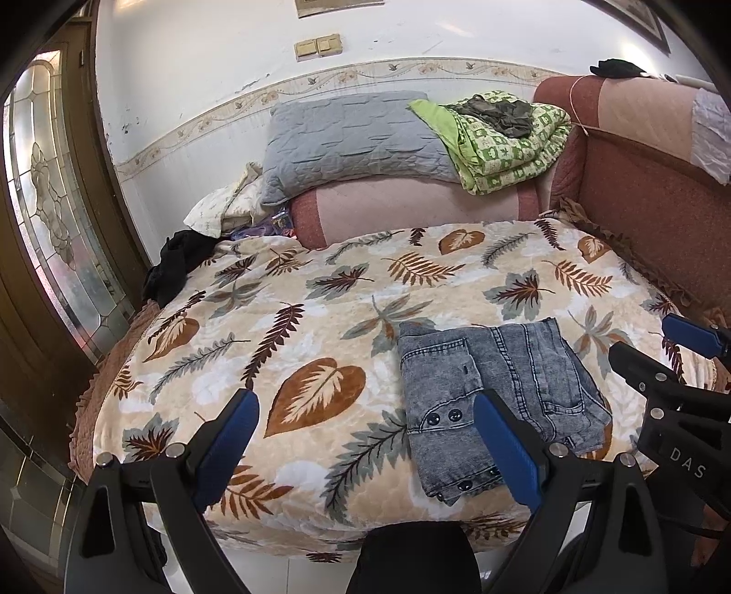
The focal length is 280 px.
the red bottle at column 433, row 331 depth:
Not in the image
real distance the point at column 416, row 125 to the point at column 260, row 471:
88 cm
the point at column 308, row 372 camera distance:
41 cm
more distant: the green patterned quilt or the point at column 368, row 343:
The green patterned quilt
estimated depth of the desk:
No desk visible
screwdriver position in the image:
Not found
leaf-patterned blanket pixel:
column 320, row 320
